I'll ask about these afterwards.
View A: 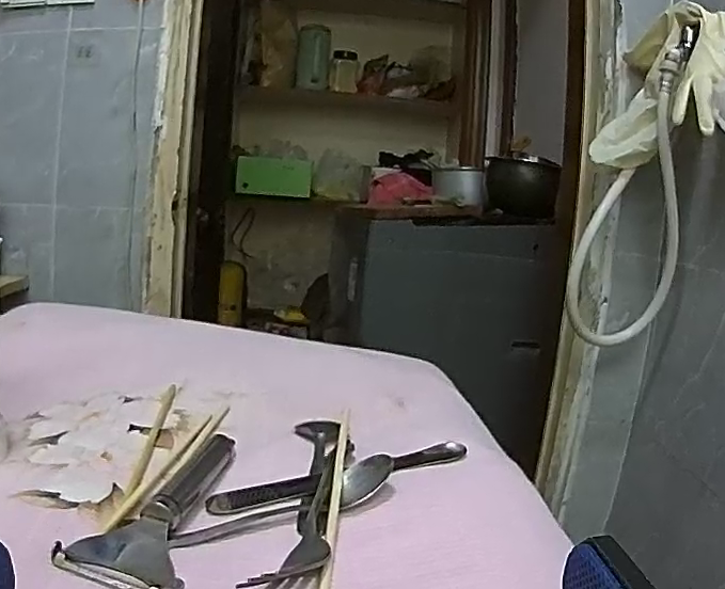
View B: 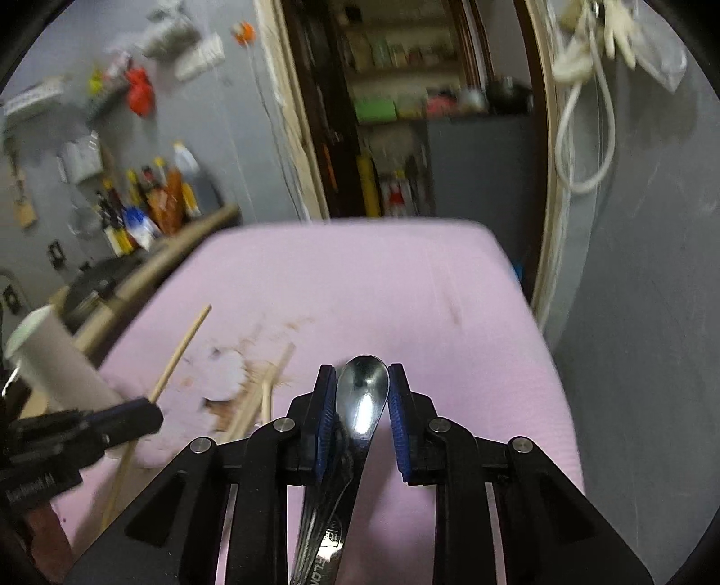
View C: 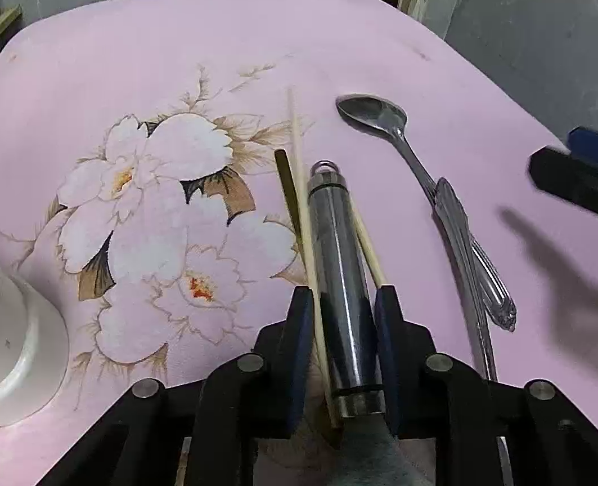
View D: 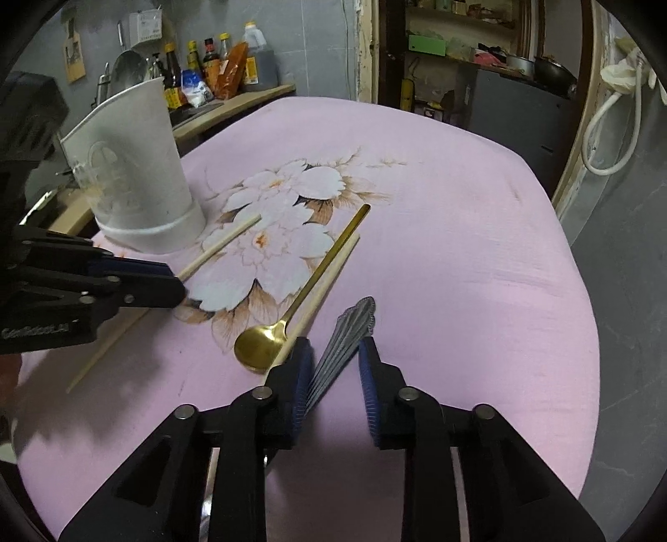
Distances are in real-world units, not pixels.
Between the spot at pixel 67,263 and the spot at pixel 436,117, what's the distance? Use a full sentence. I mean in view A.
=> The 3D distance between the spot at pixel 67,263 and the spot at pixel 436,117 comes to 65.7 inches.
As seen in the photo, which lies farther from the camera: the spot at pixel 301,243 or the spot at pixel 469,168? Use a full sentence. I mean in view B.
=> In terms of distance to the camera, between the spot at pixel 301,243 and the spot at pixel 469,168 the larger belongs to the spot at pixel 469,168.
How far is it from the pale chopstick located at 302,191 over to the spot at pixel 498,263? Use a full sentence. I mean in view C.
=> The straight-line distance between the pale chopstick located at 302,191 and the spot at pixel 498,263 is 3.9 inches.
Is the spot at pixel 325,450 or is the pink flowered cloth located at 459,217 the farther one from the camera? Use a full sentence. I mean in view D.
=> Given the spot at pixel 325,450 and the pink flowered cloth located at 459,217, the farther one from the lens is the pink flowered cloth located at 459,217.
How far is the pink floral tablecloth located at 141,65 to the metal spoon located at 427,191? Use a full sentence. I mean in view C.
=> The Euclidean distance from the pink floral tablecloth located at 141,65 to the metal spoon located at 427,191 measures 8.5 inches.
